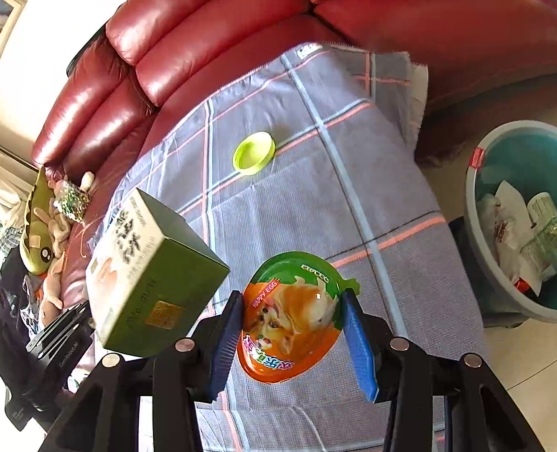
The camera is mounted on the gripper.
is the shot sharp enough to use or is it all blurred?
It's mostly sharp and usable, with reasonably even indoor lighting.
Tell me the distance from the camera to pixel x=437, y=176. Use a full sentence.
As far as I can tell, pixel x=437, y=176 is 634 millimeters from the camera.
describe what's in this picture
A gripper with blue-tipped fingers is at a colorful round printed item over a plaid cloth, with a green box, a small lime green lid, a red sofa and a trash bin around it.
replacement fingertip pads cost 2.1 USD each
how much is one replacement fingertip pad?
2.1 USD
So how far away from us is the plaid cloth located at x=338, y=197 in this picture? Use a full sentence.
The depth of the plaid cloth located at x=338, y=197 is 224 millimeters.
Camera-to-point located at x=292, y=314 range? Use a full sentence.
Measured from the camera, the point located at x=292, y=314 is 103 millimeters away.
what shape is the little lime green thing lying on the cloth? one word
Round
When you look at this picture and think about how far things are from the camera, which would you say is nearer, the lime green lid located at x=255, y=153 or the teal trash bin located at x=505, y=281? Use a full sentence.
For the lime green lid located at x=255, y=153 versus the teal trash bin located at x=505, y=281, closer to the camera is the teal trash bin.
